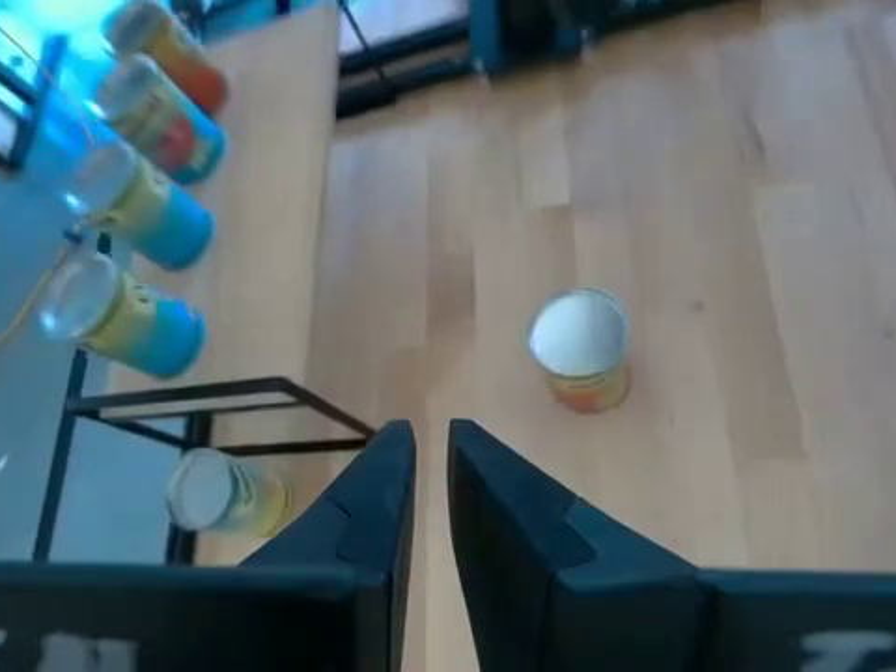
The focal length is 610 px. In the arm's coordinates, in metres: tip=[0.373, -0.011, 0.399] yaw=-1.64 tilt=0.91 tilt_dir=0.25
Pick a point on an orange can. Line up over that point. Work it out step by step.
Orange can: at (579, 325)
Spot straight below the gripper: (595, 615)
Gap right in the image: about 0.027 m (as if seen from straight overhead; perspective puts the point's pixel left of the landing spot)
Gap up in the image: about 0.175 m
Image right, in the arm's axes = (cos(yaw), sin(yaw)) = (cos(-1.64), sin(-1.64)) = (-0.069, -0.998)
Image up, in the arm's axes = (-sin(yaw), cos(yaw)) = (0.998, -0.069)
Move = gap right * image right + gap up * image up = 0.027 * (-0.069, -0.998) + 0.175 * (0.998, -0.069) = (0.173, -0.039) m
Goal = tip + move = (0.373, -0.011) + (0.173, -0.039) = (0.546, -0.050) m
Length of the move = sqrt(0.173^2 + (-0.039)^2) = 0.177 m
Lined up already (within 0.02 m)? 0.177 >= 0.02, so no
